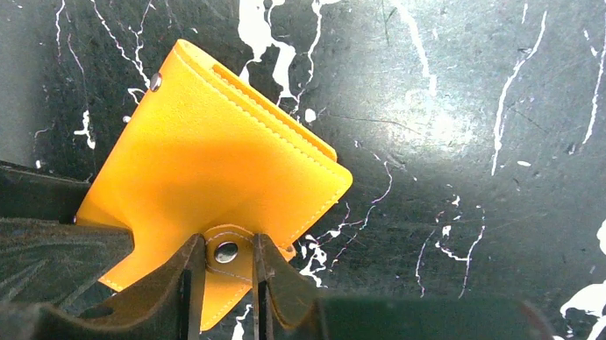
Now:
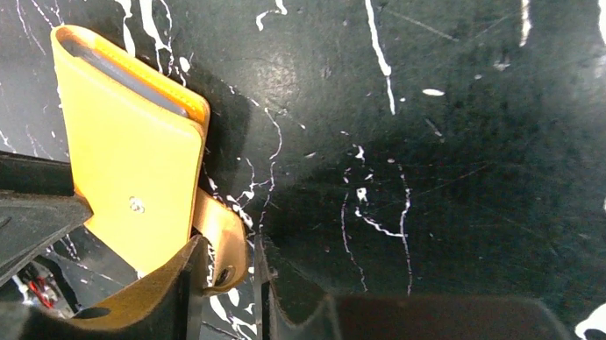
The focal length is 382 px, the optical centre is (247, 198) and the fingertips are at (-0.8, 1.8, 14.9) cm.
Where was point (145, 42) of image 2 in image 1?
[267, 88]
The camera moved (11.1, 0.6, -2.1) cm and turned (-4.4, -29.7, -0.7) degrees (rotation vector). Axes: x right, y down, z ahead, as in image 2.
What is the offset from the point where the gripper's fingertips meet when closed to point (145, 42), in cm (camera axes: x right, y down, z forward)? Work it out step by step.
In image 1: (267, 88)
Lens distortion: small
Corrected for the turn = (267, 88) rotated by (4.4, 29.7, 0.7) degrees = (499, 32)
Parallax in x = 499 - 145 = 354 px
Pixels from centre = 499 - 247 = 252 px
Depth = (focal length * move right - pixels from centre * move ahead) / parallax = (382 * 11.1 - 252 * (-2.1)) / 354 = (4240.2 - (-529.2)) / 354 = 4769.4 / 354 = 13.5 cm
Right of the camera = (x - centre x) * depth / focal length = (145 - 247) * 13.5 / 382 = -3.6 cm
Down from the camera = (y - centre y) * depth / focal length = (42 - 198) * 13.5 / 382 = -5.5 cm
Offset = (right, down, depth) - fingertips = (-3.6, -5.5, 13.5) - (-0.8, 1.8, 14.9) = (-2.8, -7.3, -1.4) cm
Would closing now pinch that exact spot? no
